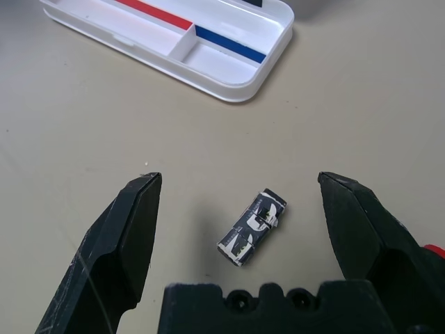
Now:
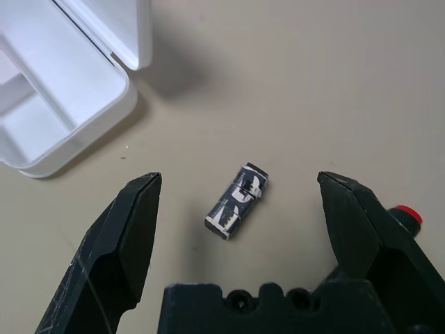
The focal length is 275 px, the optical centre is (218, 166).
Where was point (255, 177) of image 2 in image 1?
[272, 204]
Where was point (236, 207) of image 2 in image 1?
[250, 235]
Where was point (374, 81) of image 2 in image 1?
[408, 102]
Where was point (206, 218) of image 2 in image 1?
[218, 245]
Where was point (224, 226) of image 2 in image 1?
[236, 255]
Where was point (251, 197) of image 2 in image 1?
[266, 226]
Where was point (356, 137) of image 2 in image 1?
[384, 164]
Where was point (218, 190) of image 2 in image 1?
[234, 214]
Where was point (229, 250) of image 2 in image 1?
[241, 278]
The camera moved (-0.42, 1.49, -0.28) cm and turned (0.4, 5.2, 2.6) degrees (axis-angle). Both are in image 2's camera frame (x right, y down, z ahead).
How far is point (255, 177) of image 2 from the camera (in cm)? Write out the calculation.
Match in image 1: (272, 204)
Lens distortion: small
Without the rotation = (272, 204) rotated by (-0.4, -5.2, -2.6) degrees = (248, 204)
Shift in y = 204 - 177 = 27 px
Pixels from centre = 204 - 166 = 38 px
Depth = (focal length * move down - pixels from centre * move ahead) / shift = (275 * 1.49 - 38 * (-0.28)) / 27 = (409.75 - (-10.64)) / 27 = 420.39 / 27 = 15.6 cm
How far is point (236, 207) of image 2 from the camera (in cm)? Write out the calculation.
Match in image 1: (250, 235)
Lens distortion: small
Without the rotation = (250, 235) rotated by (-0.4, -5.2, -2.6) degrees = (228, 236)
Shift in y = 236 - 207 = 29 px
Pixels from centre = 236 - 166 = 70 px
Depth = (focal length * move down - pixels from centre * move ahead) / shift = (275 * 1.49 - 70 * (-0.28)) / 29 = (409.75 - (-19.6)) / 29 = 429.35 / 29 = 14.8 cm
